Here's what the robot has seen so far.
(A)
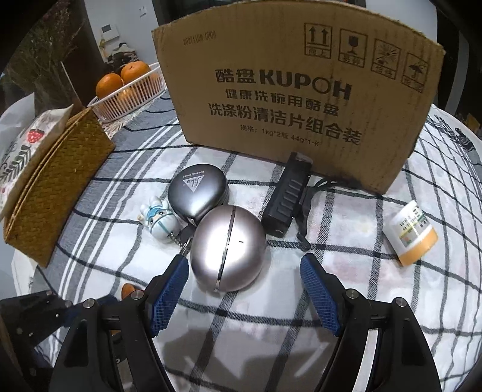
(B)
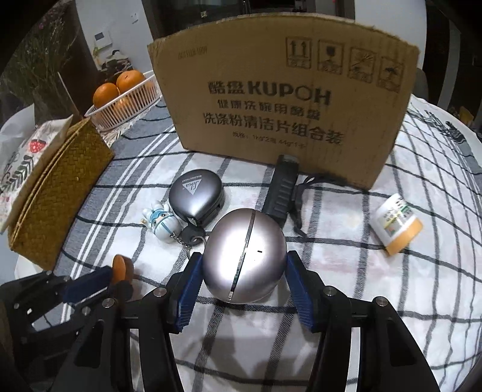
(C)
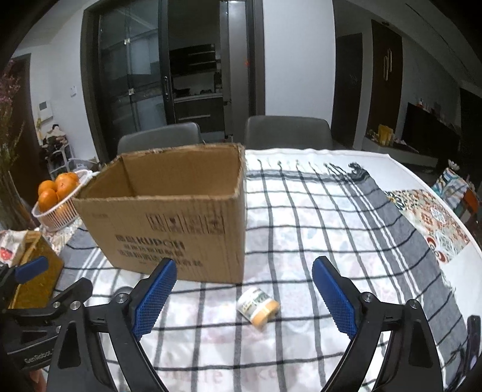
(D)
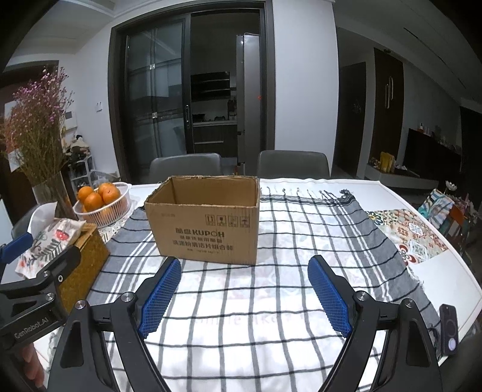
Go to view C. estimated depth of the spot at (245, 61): 1201 mm
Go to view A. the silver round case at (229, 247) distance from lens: 112 mm
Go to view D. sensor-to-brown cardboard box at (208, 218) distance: 336 mm
